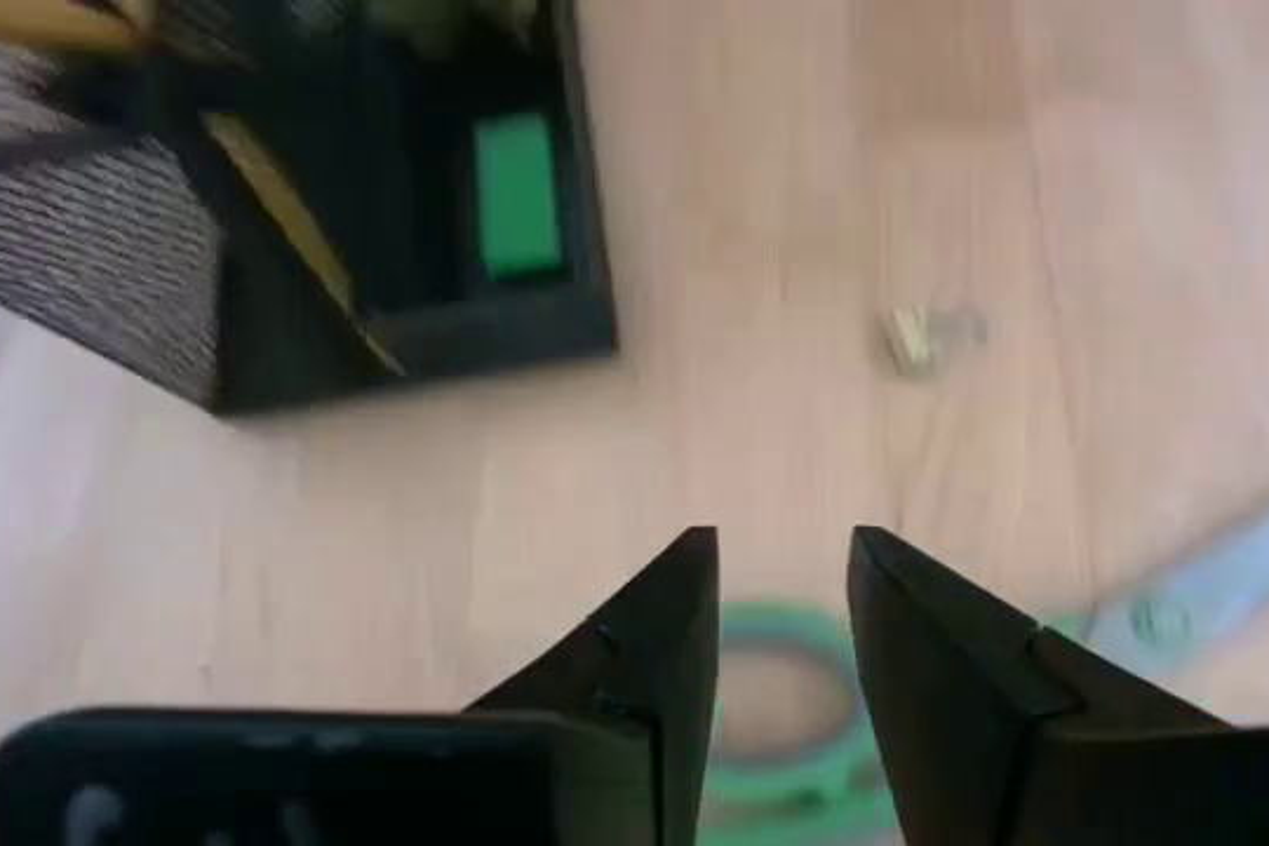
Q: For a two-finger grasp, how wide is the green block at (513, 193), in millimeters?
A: ~21 millimeters.
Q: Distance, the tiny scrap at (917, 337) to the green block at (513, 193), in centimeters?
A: ~11.0 centimeters.
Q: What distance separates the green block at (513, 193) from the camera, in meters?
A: ~0.198 meters.
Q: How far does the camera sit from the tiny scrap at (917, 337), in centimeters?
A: ~18.9 centimeters.
